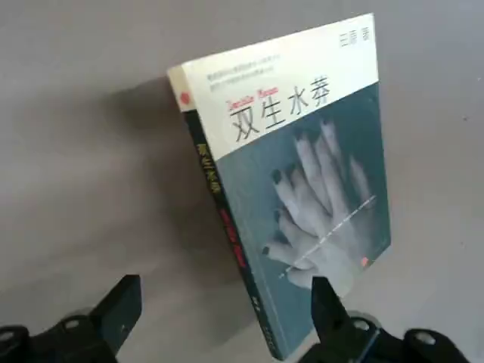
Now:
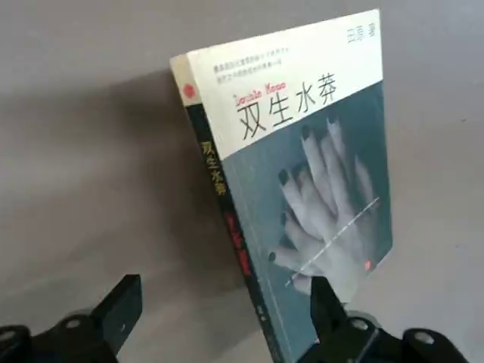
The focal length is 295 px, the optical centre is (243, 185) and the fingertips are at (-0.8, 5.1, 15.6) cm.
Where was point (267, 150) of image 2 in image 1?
[260, 151]
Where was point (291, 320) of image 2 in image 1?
[285, 310]
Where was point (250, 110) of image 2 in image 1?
[243, 114]
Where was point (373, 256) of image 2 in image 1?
[370, 253]
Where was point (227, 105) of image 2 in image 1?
[220, 110]
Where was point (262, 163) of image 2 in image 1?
[255, 163]
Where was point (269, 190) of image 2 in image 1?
[263, 189]
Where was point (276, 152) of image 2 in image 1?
[269, 153]
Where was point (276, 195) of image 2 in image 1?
[270, 193]
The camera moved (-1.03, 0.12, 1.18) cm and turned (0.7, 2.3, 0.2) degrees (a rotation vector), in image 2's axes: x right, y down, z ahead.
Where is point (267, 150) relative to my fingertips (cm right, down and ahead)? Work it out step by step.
Match in image 1: (260, 151)
Lens distortion: small
With the camera's turn undone = (260, 151) rotated by (-0.7, -2.3, -0.2) degrees = (248, 155)
Shift in x = 248 - 267 = -19 px
Pixels from centre = 248 - 243 = 5 px
Depth = (focal length × move right - pixels from centre × move ahead) / shift = (295 × (-1.03) - 5 × 1.18) / (-19) = (-303.85 - 5.9) / (-19) = -309.75 / (-19) = 16.3 cm
Right of the camera = (x - centre x) × depth / focal length = (267 - 243) × 16.3 / 295 = 1.3 cm
Down from the camera = (y - centre y) × depth / focal length = (150 - 185) × 16.3 / 295 = -1.9 cm
Offset = (right, down, depth) - fingertips = (1.3, -1.9, 16.3) - (-0.8, 5.1, 15.6) = (2.1, -7.0, 0.7) cm
Between the fingers? no
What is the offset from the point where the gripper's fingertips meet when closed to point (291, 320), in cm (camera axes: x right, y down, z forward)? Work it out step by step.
Match in image 1: (285, 310)
Lens distortion: small
With the camera's turn undone = (285, 310) rotated by (-0.7, -2.3, -0.2) degrees = (274, 314)
Shift in x = 274 - 291 = -17 px
Pixels from centre = 274 - 243 = 31 px
Depth = (focal length × move right - pixels from centre × move ahead) / shift = (295 × (-1.03) - 31 × 1.18) / (-17) = (-303.85 - 36.58) / (-17) = -340.43 / (-17) = 20.0 cm
Right of the camera = (x - centre x) × depth / focal length = (291 - 243) × 20.0 / 295 = 3.3 cm
Down from the camera = (y - centre y) × depth / focal length = (320 - 185) × 20.0 / 295 = 9.2 cm
Offset = (right, down, depth) - fingertips = (3.3, 9.2, 20.0) - (-0.8, 5.1, 15.6) = (4.1, 4.1, 4.4) cm
Between the fingers? no
